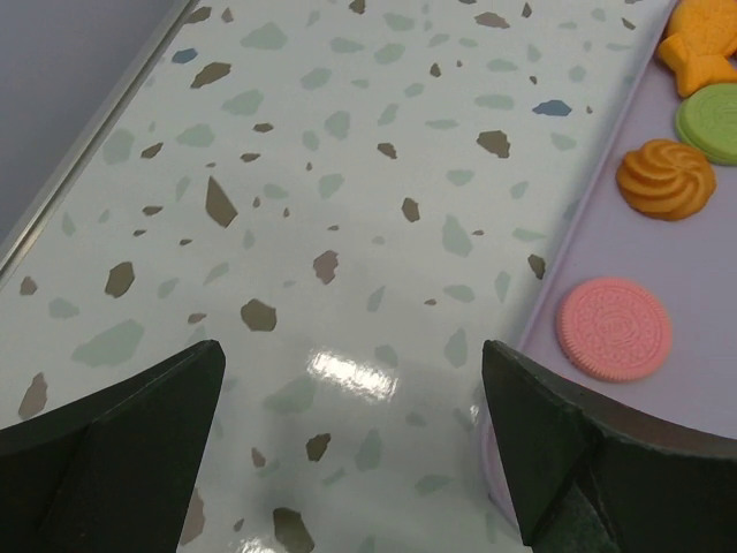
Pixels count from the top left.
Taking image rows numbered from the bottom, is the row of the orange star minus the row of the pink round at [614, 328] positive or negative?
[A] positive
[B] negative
[A]
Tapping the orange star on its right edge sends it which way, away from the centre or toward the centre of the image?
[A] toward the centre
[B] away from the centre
[A]
